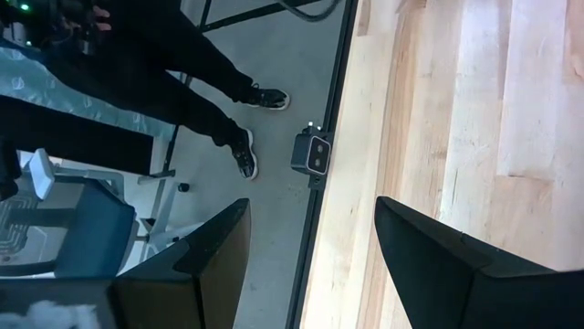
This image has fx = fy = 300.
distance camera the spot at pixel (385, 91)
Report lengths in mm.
372 mm from the camera.
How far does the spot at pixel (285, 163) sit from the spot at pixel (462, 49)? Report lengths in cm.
It's about 96.8 cm.
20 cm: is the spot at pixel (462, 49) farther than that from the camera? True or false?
true
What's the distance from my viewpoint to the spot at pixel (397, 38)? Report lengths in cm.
Approximately 37.9 cm.
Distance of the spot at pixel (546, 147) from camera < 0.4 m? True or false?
true
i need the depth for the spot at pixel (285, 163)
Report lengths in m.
About 1.266 m.
